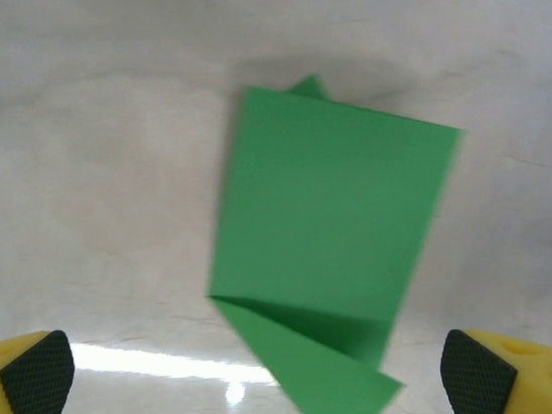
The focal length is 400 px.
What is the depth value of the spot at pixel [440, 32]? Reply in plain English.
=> The distance from the camera to the spot at pixel [440, 32] comes out to 8.4 inches.
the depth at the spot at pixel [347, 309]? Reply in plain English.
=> From where the picture was taken, the spot at pixel [347, 309] is about 7.6 inches away.
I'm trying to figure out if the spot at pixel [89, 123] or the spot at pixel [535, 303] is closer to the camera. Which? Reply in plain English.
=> Comparing the spot at pixel [89, 123] with the spot at pixel [535, 303], the nearer to the camera is the spot at pixel [89, 123].
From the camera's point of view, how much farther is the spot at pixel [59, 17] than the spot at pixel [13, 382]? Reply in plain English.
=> In this image, the spot at pixel [59, 17] is behind the spot at pixel [13, 382] by roughly 2.9 inches.
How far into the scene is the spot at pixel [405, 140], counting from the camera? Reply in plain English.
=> The distance between the lens and the spot at pixel [405, 140] is 6.7 inches.
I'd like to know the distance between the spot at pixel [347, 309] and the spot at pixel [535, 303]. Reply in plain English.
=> The spot at pixel [347, 309] and the spot at pixel [535, 303] are 7.0 inches apart.
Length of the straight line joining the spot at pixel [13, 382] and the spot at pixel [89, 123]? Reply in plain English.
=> The real-world distance between the spot at pixel [13, 382] and the spot at pixel [89, 123] is approximately 4.3 inches.
